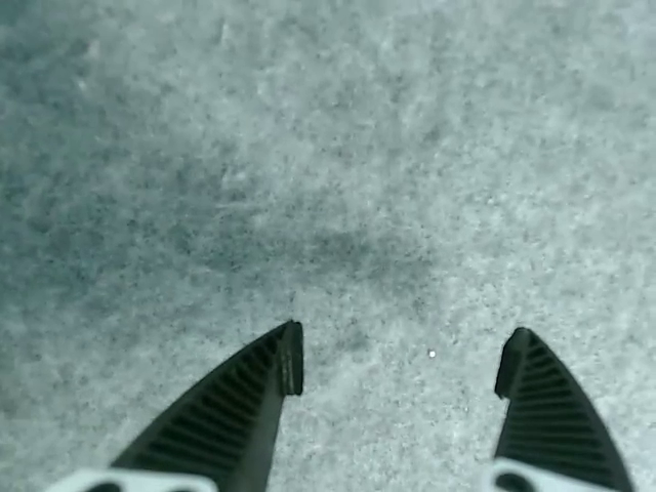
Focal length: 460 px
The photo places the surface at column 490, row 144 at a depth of 143 millimeters.
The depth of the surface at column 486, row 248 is 149 millimeters.
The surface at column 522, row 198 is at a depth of 147 millimeters.
